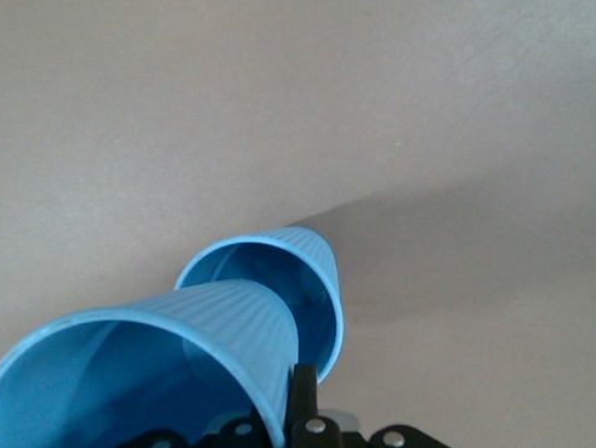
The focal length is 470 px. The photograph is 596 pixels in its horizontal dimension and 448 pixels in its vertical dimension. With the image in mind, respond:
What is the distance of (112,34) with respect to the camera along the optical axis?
31.8 cm

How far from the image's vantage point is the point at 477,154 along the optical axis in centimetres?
28.9

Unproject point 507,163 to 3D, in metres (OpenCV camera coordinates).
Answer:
(0.131, -0.038, 0.287)

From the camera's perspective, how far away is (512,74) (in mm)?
277

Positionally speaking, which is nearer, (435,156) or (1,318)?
(435,156)

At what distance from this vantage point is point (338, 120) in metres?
0.301

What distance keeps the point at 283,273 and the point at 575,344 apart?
199 millimetres

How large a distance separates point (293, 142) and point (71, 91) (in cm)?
16.0

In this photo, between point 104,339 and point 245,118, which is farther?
point 245,118

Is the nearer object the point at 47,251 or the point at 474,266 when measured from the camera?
the point at 474,266

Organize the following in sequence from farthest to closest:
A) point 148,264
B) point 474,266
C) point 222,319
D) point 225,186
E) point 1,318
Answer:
point 1,318
point 148,264
point 225,186
point 474,266
point 222,319

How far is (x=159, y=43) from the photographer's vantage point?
1.026 ft

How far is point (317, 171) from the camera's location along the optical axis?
30.9cm

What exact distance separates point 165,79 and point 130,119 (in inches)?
1.48

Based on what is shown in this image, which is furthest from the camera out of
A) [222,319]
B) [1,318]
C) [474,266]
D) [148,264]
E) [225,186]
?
[1,318]

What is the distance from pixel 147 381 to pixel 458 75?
0.786 feet

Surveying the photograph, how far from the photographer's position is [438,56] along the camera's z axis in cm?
28.3

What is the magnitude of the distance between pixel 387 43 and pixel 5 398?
0.260 metres

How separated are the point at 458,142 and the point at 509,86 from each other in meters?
0.045

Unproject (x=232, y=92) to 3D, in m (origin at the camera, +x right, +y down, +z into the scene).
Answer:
(-0.043, -0.086, 0.310)

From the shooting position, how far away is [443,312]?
0.311 meters

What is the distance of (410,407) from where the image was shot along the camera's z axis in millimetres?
327

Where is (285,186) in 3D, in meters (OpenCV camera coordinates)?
(-0.008, -0.025, 0.314)
